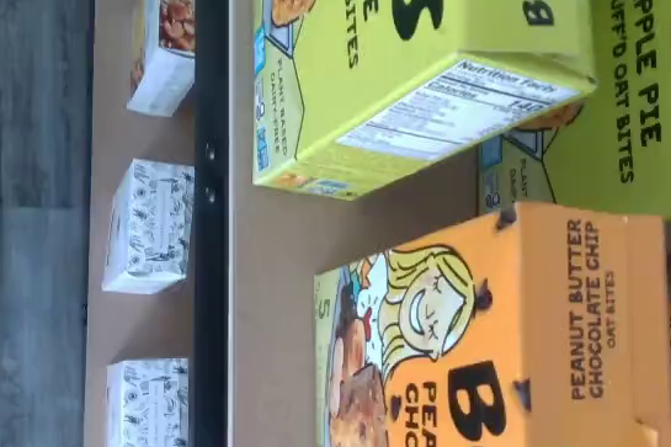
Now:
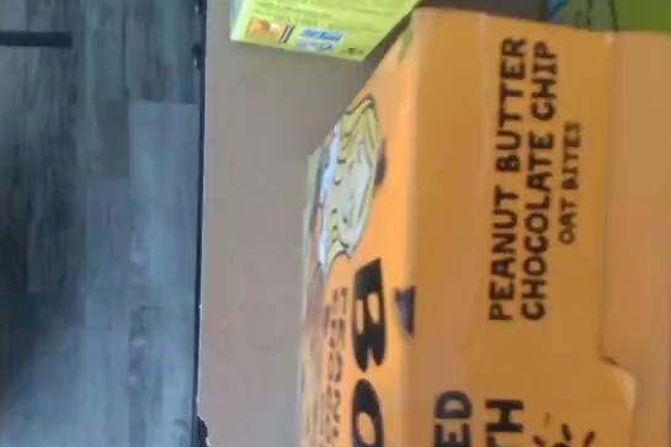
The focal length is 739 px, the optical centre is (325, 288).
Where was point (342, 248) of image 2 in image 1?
[419, 352]
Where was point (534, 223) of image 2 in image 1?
[593, 335]
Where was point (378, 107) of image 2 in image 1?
[464, 256]
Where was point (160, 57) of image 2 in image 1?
[37, 165]
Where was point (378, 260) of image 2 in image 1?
[489, 362]
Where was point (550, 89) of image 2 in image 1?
[596, 250]
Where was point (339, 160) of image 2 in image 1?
[392, 286]
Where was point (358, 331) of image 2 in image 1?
[464, 412]
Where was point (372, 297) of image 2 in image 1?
[482, 387]
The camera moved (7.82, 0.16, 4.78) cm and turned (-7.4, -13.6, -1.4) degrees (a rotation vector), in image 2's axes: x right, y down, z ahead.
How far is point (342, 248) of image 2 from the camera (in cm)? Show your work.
In image 1: (419, 352)
Lens distortion: small
Corrected for the turn = (419, 352) rotated by (7.4, 13.6, 1.4) degrees = (606, 262)
Shift in x = 606 − 342 = 264 px
Pixels from centre = 606 − 325 = 281 px
Depth = (focal length × move right − pixels from centre × move ahead) / shift = (739 × 7.82 − 281 × 4.78) / 264 = (5778.98 − 1343.18) / 264 = 4435.8 / 264 = 16.8 cm
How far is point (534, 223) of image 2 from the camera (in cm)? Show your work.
In image 1: (593, 335)
Lens distortion: small
Corrected for the turn = (593, 335) rotated by (7.4, 13.6, 1.4) degrees = (814, 249)
Shift in x = 814 − 534 = 280 px
Pixels from centre = 814 − 325 = 489 px
Depth = (focal length × move right − pixels from centre × move ahead) / shift = (739 × 7.82 − 489 × 4.78) / 280 = (5778.98 − 2337.42) / 280 = 3441.56 / 280 = 12.3 cm
